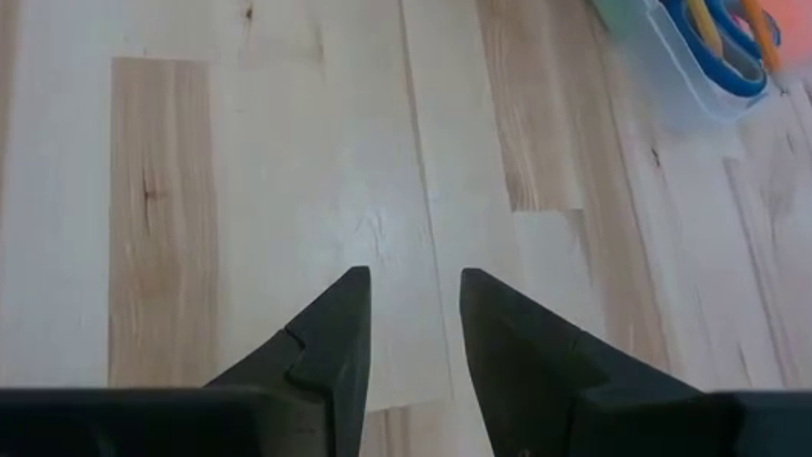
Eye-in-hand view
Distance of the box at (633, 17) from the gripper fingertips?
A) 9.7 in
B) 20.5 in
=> A
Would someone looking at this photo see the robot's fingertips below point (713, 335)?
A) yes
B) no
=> B
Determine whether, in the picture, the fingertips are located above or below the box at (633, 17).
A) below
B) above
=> A
